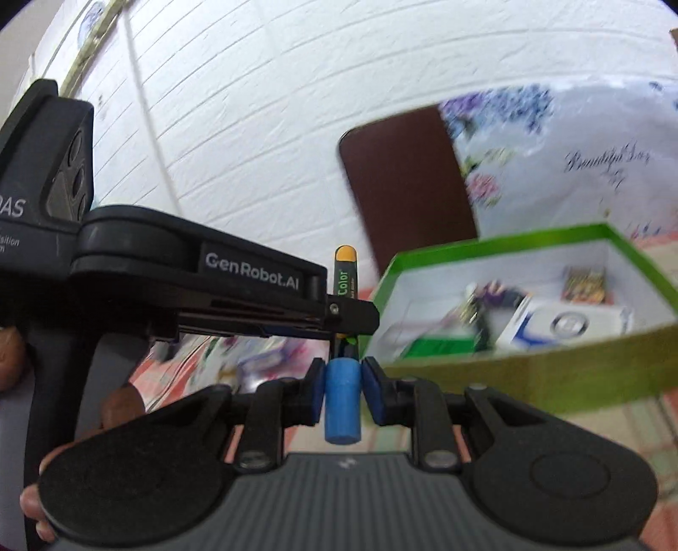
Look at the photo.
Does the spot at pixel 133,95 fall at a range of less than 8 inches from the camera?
No
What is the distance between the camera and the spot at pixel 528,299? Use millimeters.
267 millimeters
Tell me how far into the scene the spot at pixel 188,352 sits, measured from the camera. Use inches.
19.8 inches
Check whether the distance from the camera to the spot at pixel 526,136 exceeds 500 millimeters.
No
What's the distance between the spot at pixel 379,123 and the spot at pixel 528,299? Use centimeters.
31.2 centimeters
